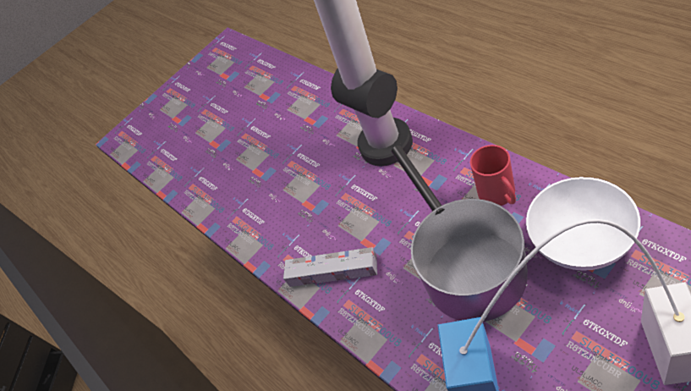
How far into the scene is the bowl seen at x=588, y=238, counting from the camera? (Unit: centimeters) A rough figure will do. 116
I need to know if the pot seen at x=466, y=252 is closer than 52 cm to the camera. No
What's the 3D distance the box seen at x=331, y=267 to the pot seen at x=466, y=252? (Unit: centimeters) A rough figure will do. 27
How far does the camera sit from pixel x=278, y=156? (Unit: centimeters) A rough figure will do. 155
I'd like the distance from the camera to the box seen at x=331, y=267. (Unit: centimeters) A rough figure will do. 126
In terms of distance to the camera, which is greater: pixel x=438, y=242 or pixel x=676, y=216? pixel x=676, y=216
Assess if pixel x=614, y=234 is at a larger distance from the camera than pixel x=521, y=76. No
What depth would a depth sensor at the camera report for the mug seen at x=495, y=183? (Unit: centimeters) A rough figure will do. 121
